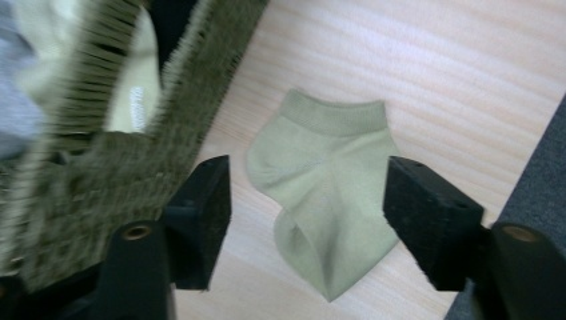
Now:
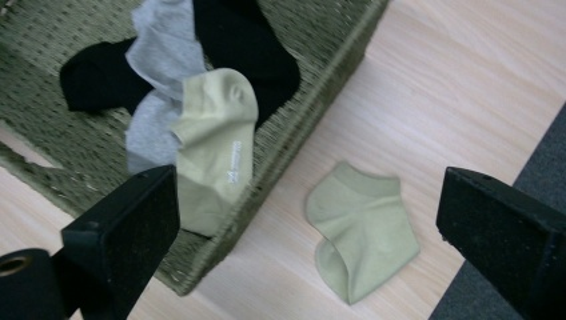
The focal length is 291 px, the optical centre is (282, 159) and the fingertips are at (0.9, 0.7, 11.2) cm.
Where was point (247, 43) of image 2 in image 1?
out of view
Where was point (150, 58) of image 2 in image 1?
out of view
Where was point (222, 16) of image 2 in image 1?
out of view
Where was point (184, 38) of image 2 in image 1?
out of view
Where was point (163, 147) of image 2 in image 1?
[22, 111]
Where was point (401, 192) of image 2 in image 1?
[388, 123]
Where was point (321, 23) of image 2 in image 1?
out of view
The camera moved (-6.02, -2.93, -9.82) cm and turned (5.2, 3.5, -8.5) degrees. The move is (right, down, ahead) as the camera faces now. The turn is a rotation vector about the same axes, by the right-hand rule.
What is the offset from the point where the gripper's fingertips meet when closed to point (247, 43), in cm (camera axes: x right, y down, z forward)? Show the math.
Match in image 1: out of view, so can't triangulate
Depth by eye ~ 30.1 cm
Right of the camera = (x - centre x) * depth / focal length = (247 - 282) * 30.1 / 291 = -3.6 cm
Down from the camera = (y - centre y) * depth / focal length = (43 - 159) * 30.1 / 291 = -12.0 cm
Offset = (right, down, depth) - fingertips = (-3.6, -12.0, 30.1) - (0.9, 0.7, 11.2) = (-4.5, -12.7, 18.9) cm
Between the fingers? no
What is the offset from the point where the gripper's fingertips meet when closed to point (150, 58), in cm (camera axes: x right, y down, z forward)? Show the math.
Match in image 1: out of view, so can't triangulate
Depth by eye ~ 27.9 cm
Right of the camera ~ -12.8 cm
Down from the camera ~ -9.9 cm
Offset = (right, down, depth) - fingertips = (-12.8, -9.9, 27.9) - (0.9, 0.7, 11.2) = (-13.7, -10.6, 16.7) cm
Between the fingers? no
